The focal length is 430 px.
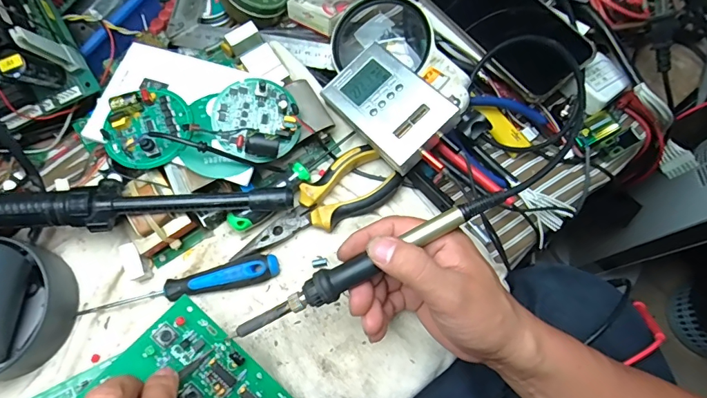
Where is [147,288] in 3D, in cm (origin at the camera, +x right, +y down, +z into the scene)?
(-17.5, 7.6, 36.5)

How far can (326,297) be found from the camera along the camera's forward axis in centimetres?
28.1

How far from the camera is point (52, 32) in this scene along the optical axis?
0.355 m

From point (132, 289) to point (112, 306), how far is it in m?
0.019

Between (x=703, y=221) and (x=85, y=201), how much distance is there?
2.678 feet

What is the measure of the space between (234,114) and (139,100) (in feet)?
0.248

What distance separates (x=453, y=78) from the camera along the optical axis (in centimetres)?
37.4

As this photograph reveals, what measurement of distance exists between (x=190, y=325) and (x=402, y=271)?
0.151 meters

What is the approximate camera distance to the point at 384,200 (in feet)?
1.204

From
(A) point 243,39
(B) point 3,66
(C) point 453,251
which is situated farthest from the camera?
(A) point 243,39

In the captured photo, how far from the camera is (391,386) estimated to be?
1.119 ft

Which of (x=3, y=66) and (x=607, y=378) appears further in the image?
(x=3, y=66)

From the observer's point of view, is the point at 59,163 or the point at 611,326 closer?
the point at 611,326

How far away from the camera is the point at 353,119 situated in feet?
1.190

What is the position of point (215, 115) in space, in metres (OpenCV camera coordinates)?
(-0.113, -0.069, 0.352)

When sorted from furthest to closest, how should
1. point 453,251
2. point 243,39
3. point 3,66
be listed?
point 243,39 → point 3,66 → point 453,251

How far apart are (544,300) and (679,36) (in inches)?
12.60

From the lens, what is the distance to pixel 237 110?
0.356 m

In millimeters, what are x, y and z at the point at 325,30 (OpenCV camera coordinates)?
(-28, -169, 431)

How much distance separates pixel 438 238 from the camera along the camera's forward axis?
289mm

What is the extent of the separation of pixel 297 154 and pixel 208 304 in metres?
0.150

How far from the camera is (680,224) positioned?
70.2 cm

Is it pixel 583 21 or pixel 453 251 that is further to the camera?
pixel 583 21
